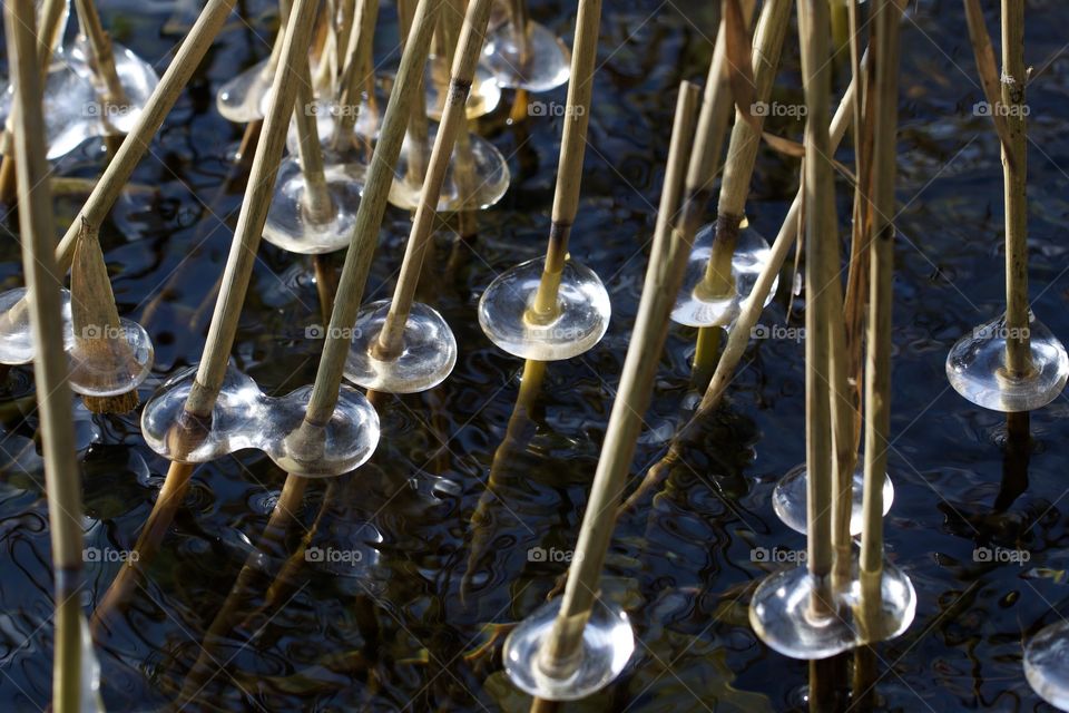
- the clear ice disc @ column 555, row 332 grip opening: 1.7 in
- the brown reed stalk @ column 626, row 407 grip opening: 0.3 in
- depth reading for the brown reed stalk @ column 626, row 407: 19.7 in
